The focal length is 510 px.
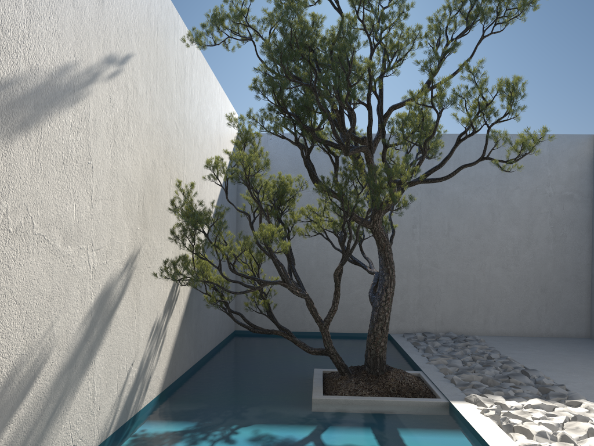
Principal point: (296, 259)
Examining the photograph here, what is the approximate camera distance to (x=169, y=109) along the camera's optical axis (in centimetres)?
395

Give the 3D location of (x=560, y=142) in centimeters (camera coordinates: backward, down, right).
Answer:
(-695, -159, 357)

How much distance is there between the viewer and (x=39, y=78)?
2.14 m

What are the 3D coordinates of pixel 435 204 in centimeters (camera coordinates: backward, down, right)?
(-704, -77, 190)

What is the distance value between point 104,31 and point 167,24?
1.25m

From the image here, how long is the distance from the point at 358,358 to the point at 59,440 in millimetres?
3670

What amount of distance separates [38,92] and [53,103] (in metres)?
0.12

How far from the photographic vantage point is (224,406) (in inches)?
145

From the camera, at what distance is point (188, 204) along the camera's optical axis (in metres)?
3.19

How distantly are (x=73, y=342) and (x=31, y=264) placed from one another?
534 millimetres

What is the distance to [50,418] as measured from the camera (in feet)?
7.47

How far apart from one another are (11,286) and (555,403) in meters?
3.54

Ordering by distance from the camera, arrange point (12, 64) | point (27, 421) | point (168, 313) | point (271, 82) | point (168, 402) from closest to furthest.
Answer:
point (12, 64), point (27, 421), point (271, 82), point (168, 402), point (168, 313)

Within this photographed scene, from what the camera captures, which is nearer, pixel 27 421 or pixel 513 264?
pixel 27 421

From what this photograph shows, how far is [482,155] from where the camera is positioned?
3268 millimetres

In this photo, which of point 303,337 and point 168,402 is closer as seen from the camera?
point 168,402

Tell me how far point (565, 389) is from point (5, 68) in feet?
14.3

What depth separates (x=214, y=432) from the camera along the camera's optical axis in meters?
3.15

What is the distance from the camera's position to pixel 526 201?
698cm

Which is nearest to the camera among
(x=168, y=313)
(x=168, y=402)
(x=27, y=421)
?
(x=27, y=421)

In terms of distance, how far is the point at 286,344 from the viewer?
6394mm

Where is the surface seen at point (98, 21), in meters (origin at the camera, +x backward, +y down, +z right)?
(-2.69, -1.25, -1.04)

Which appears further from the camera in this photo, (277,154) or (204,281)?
(277,154)
